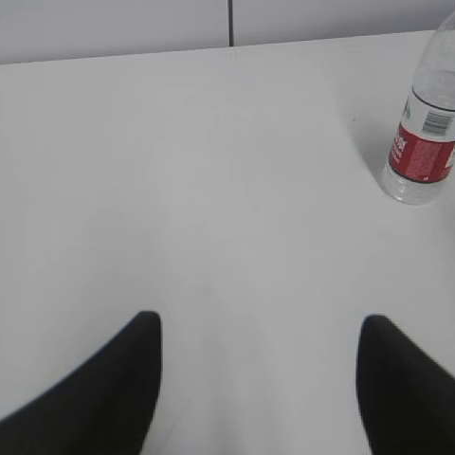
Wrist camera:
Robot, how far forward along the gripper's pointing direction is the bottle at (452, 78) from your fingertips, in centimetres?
About 24.9 centimetres.

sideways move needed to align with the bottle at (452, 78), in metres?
Right by 0.135 metres.

